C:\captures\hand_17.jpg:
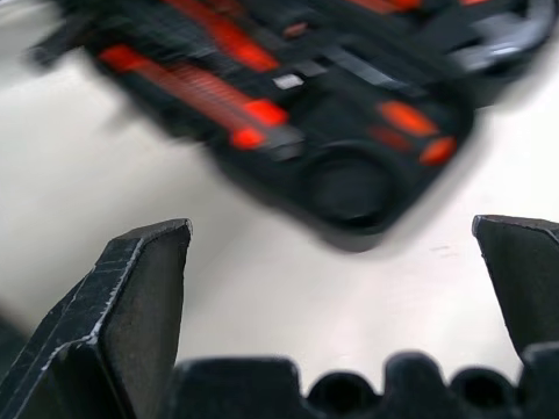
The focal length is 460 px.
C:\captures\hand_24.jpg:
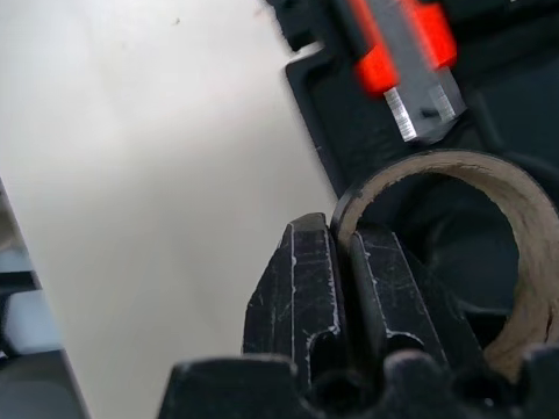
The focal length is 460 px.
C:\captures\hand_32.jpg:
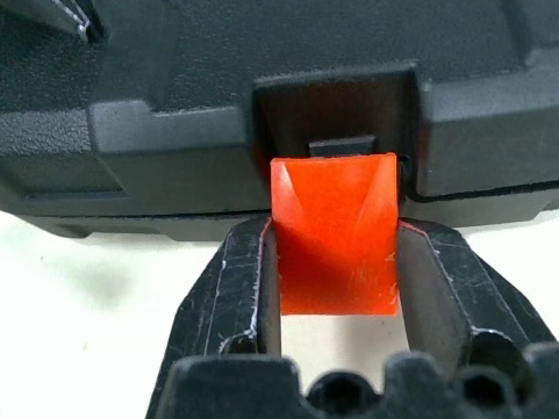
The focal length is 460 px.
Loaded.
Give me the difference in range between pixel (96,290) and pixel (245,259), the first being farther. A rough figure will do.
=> Approx. 8 centimeters.
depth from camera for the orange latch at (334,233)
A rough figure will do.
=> Approx. 10 centimeters.
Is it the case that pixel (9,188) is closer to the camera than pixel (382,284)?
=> No.
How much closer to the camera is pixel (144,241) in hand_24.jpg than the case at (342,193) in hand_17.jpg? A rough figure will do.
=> 9 centimeters.
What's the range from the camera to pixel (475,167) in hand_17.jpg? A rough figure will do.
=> Approx. 29 centimeters.
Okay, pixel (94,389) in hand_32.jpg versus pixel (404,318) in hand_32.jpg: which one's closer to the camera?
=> Pixel (404,318) in hand_32.jpg.
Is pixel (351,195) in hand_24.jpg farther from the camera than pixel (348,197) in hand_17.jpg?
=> No.
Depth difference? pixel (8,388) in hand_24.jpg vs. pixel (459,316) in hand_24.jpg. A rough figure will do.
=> Approx. 22 centimeters.
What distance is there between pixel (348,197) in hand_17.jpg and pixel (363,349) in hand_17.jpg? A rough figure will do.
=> Approx. 8 centimeters.
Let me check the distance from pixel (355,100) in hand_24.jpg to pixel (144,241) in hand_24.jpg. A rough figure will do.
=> Approx. 9 centimeters.
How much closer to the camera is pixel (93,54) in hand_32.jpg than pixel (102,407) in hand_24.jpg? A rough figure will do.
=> 5 centimeters.
